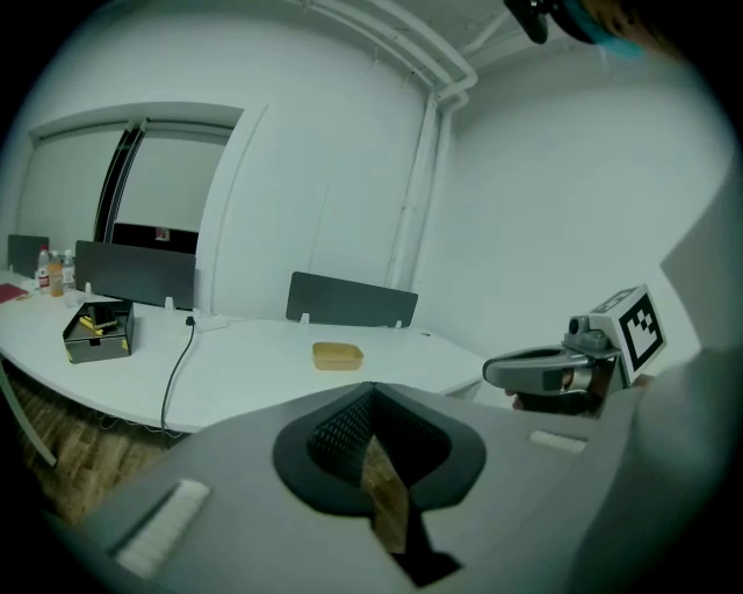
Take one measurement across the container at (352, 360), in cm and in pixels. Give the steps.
True span ≈ 17.4 cm
Edges: (314, 356), (362, 356)
Apparent span = 362 − 314 = 48 px
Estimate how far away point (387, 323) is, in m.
1.097
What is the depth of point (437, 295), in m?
1.250
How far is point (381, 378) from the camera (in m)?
0.554
